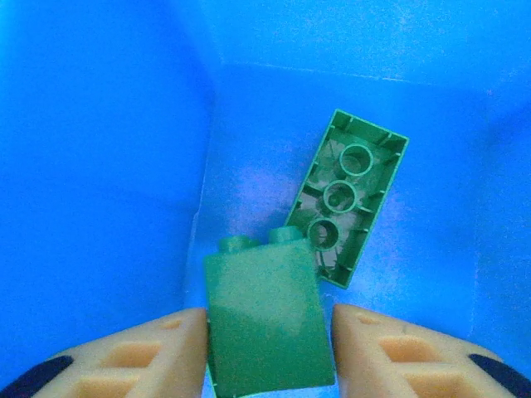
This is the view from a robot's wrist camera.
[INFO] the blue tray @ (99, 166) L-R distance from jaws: 3.8 centimeters left
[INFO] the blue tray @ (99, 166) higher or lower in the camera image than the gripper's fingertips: higher
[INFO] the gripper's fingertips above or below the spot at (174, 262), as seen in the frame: below
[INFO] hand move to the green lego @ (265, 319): 0.1 centimeters left; 0.3 centimeters up; 0.2 centimeters back
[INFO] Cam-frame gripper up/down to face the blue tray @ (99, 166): up
